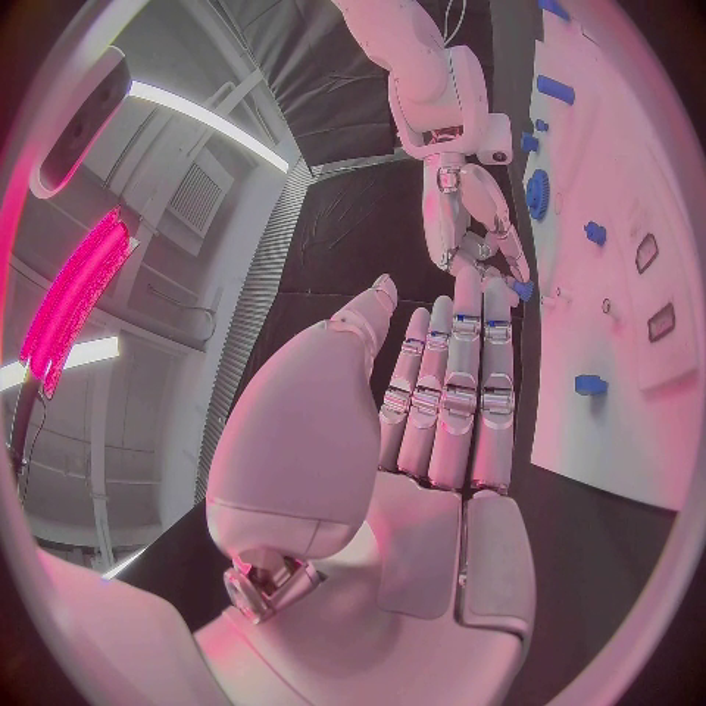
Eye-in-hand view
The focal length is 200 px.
Q1. which is nearer, the surface at (330, 165) or the surface at (302, 290)
Answer in JSON.
A1. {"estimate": "surface at (302, 290)"}

Q2. which is nearer, the surface at (318, 289) or the surface at (225, 171)
Answer in JSON.
A2. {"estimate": "surface at (318, 289)"}

Q3. which is nearer, the surface at (380, 168) or the surface at (186, 418)
Answer in JSON.
A3. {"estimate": "surface at (380, 168)"}

Q4. Could you estimate how far the surface at (339, 191) is from the camera? Answer in centimeters. Answer in JSON.
A4. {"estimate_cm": 108.0}

Q5. distance from the surface at (330, 165) to the surface at (318, 289)? Answer in centimeters. Answer in JSON.
A5. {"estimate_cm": 86.8}

Q6. Please compute the straight-line distance between the surface at (380, 168) and the surface at (339, 191). Answer in centimeters. Answer in JSON.
A6. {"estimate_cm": 28.0}

